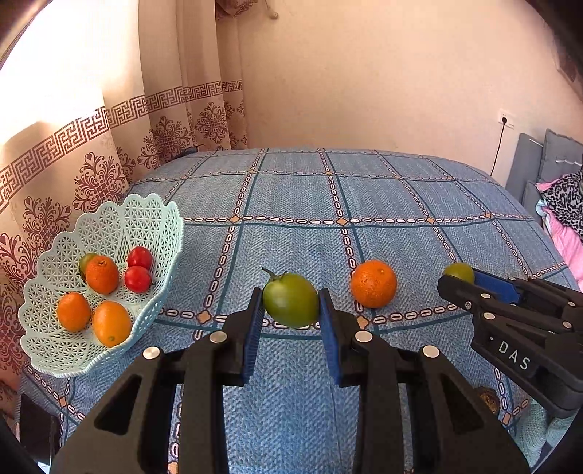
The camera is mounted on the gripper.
Query: Let's figure out how wide the green tomato is. (in centimeters)
Result: around 2.9 cm
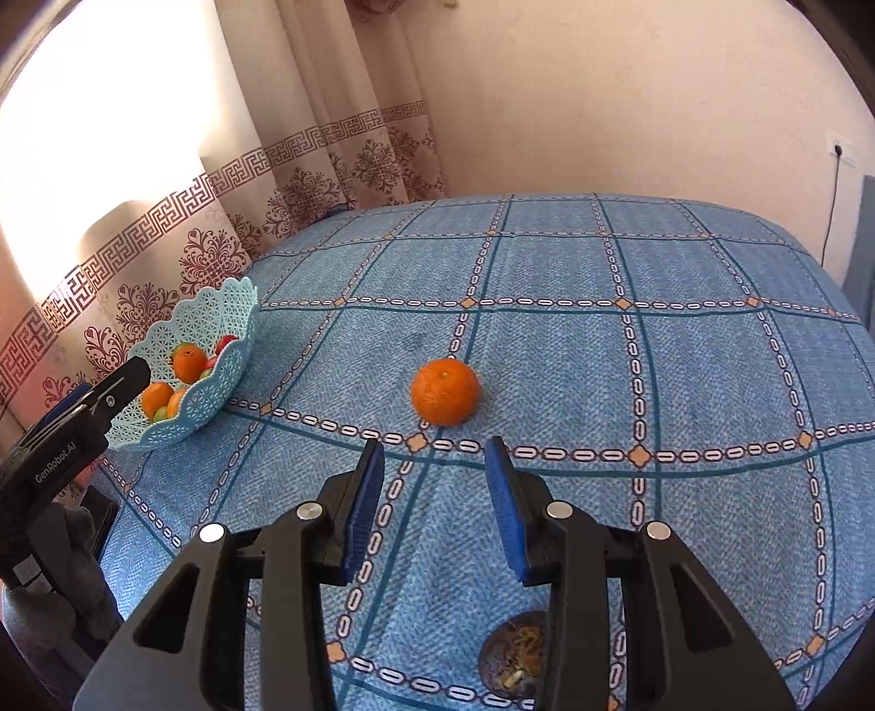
Query: Let's figure out how wide the loose orange is. (in centimeters)
Result: around 3.9 cm
